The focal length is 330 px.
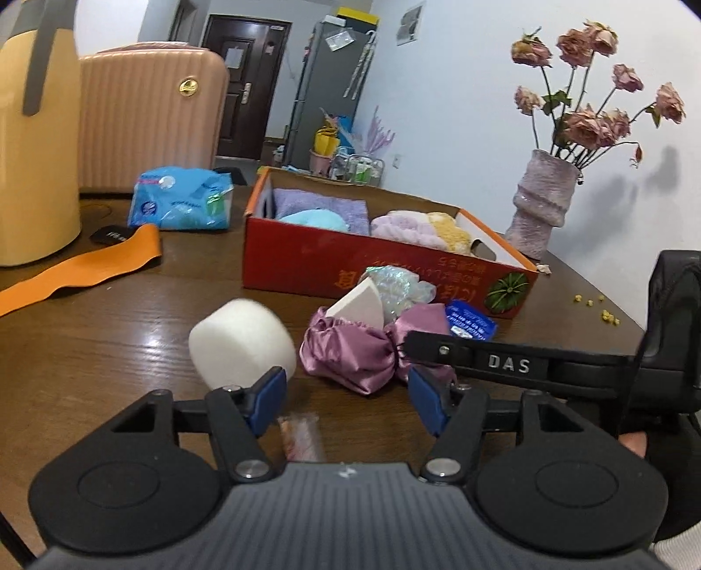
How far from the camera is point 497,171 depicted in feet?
3.506

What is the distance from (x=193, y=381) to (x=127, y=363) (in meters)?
0.051

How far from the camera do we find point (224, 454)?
0.205 feet

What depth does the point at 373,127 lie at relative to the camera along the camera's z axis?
226.1cm

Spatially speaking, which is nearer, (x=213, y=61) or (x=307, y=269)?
(x=307, y=269)

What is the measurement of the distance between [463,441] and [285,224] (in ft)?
0.748

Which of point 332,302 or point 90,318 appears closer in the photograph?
point 90,318

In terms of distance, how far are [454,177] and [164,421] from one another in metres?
1.450

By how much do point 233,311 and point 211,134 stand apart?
1.236ft

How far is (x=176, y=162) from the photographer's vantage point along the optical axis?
1.318ft

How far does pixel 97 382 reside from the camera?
15.8 cm

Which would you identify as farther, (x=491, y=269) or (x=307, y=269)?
(x=491, y=269)

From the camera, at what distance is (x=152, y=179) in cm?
32.3

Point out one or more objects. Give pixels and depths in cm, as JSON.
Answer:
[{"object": "pink suitcase", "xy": [149, 110], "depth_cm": 34.5}, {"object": "round white sponge", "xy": [241, 347], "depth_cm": 15.6}, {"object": "orange strap", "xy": [88, 268], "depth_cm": 24.1}, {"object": "pouch", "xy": [351, 358], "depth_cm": 20.3}, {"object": "blue packet", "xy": [184, 200], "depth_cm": 34.4}]

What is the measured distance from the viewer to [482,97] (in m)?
1.119

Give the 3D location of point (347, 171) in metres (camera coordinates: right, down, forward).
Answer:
(-0.011, -0.789, 2.019)

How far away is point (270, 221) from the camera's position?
0.846ft

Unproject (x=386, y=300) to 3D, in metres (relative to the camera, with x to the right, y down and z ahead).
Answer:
(0.029, 0.006, 0.258)
